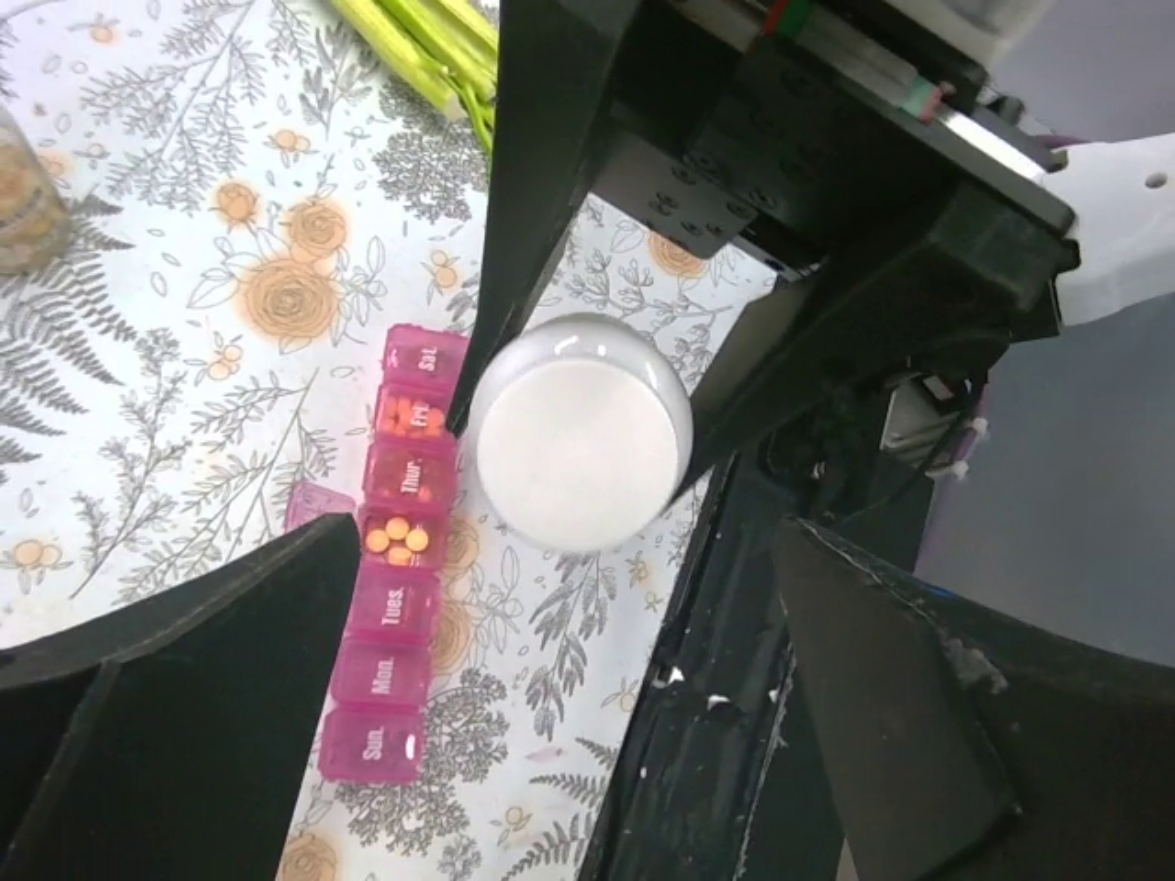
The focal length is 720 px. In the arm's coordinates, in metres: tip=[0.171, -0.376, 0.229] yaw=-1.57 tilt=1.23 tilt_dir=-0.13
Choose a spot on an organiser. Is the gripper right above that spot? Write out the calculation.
Organiser: at (373, 729)
Spot straight below the gripper: (566, 534)
Error right in the image ≈ -0.022 m
Error up in the image ≈ -0.046 m
Image right, in the arm's axes = (cos(yaw), sin(yaw)) = (cos(-1.57), sin(-1.57)) = (0.001, -1.000)
Image up, in the arm's axes = (-sin(yaw), cos(yaw)) = (1.000, 0.001)
Move = error right × image right + error up × image up = -0.022 × (0.001, -1.000) + (-0.046) × (1.000, 0.001) = (-0.046, 0.022) m
New position = tip + move = (0.171, -0.376) + (-0.046, 0.022) = (0.125, -0.354) m
Length of the move = √((-0.046)² + 0.022²) = 0.051 m
Lined up (within 0.02 m)? 0.051 ≥ 0.02, so no
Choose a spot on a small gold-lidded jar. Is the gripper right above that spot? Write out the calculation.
Small gold-lidded jar: at (33, 219)
Spot straight below the gripper: (566, 534)
Error right in the image ≈ -0.176 m
Error up in the image ≈ 0.150 m
Image right, in the arm's axes = (cos(yaw), sin(yaw)) = (cos(-1.57), sin(-1.57)) = (0.001, -1.000)
Image up, in the arm's axes = (-sin(yaw), cos(yaw)) = (1.000, 0.001)
Move = error right × image right + error up × image up = -0.176 × (0.001, -1.000) + 0.150 × (1.000, 0.001) = (0.150, 0.176) m
New position = tip + move = (0.171, -0.376) + (0.150, 0.176) = (0.321, -0.200) m
Length of the move = √(0.150² + 0.176²) = 0.231 m
Lined up (within 0.02 m)? 0.231 ≥ 0.02, so no
